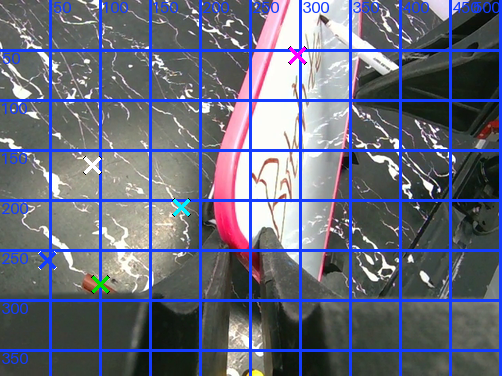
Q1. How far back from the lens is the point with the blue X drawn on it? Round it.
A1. 31 centimeters

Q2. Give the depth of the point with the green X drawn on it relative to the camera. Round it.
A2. 31 centimeters

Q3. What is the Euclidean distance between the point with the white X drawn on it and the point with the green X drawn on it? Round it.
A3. 12 centimeters

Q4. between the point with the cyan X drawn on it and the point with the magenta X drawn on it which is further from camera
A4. the point with the cyan X drawn on it

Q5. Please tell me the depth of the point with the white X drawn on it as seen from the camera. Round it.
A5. 36 centimeters

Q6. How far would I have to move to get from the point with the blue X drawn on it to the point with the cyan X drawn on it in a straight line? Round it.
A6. 14 centimeters

